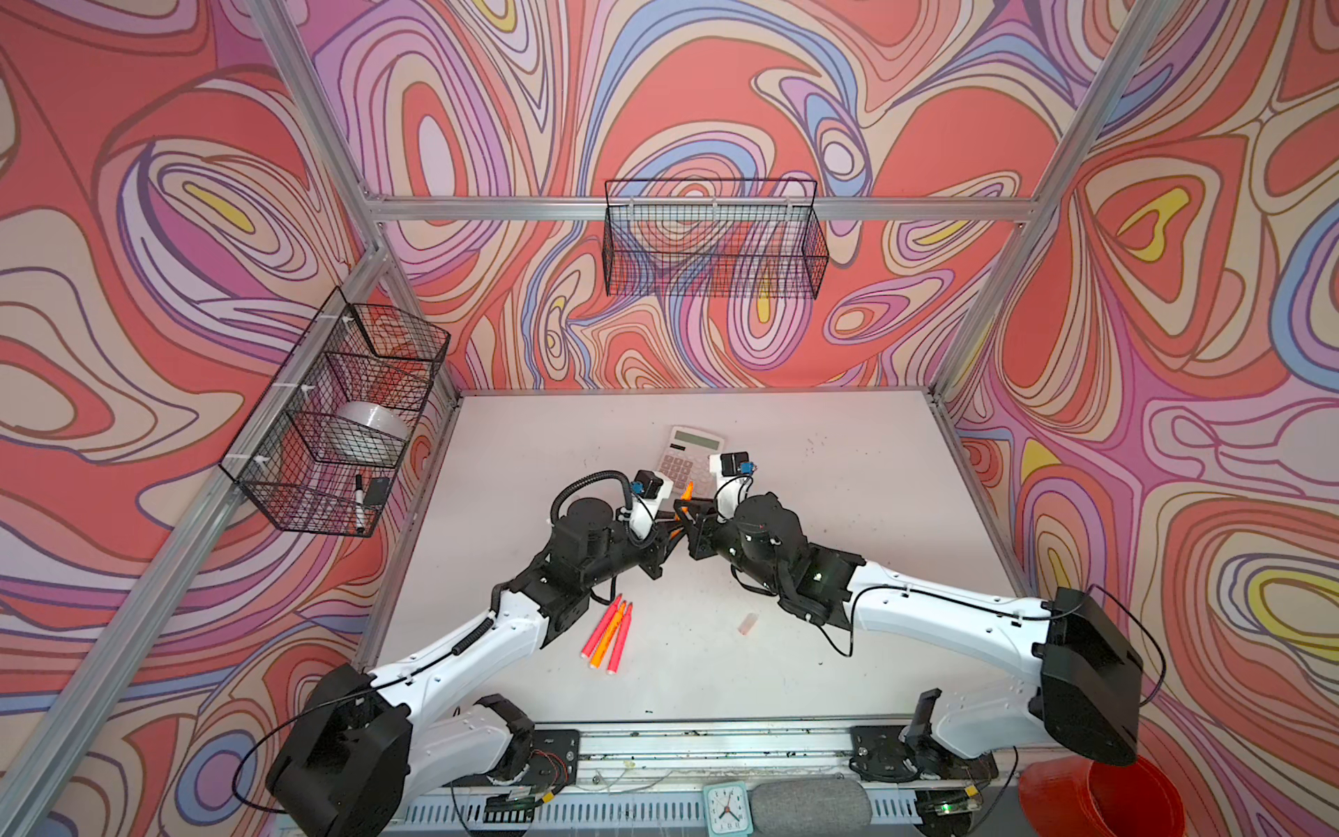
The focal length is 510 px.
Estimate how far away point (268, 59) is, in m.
0.725
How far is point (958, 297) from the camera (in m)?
1.108
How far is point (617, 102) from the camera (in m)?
0.825
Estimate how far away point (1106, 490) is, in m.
0.795
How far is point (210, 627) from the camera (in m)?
0.613
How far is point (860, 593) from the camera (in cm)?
52.4
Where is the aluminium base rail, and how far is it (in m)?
(653, 778), 0.735 m
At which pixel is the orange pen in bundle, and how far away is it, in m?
(615, 619), 0.869 m
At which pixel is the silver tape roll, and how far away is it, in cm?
(362, 433), 70.9 cm
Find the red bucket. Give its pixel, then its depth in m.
(1140, 794), 0.624 m
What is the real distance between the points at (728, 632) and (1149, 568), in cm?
61.1
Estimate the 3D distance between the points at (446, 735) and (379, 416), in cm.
44.8
